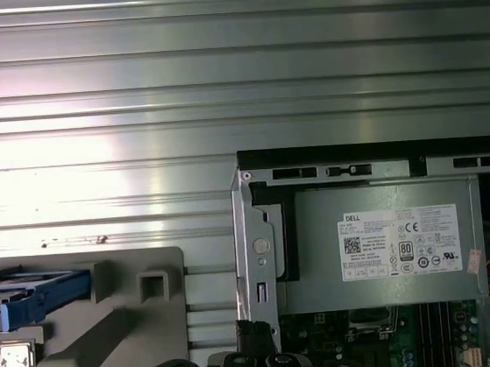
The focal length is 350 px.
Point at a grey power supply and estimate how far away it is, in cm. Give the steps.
Position in the image: (371, 251)
Edge pixels: (299, 251), (482, 235)
Size in the image = sqrt((482 - 299)**2 + (251 - 235)**2) = 184 px
Physical size ~ 11.8 cm
Depth = focal length * physical size / size in the image = 350 * 11.8 / 184 = 22.4 cm
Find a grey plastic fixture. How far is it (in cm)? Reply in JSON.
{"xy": [126, 332], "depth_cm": 36.0}
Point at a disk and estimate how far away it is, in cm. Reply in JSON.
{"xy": [10, 295], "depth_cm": 22.3}
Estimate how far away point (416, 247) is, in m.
0.218
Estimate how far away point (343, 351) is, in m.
0.353
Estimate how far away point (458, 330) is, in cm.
35.4
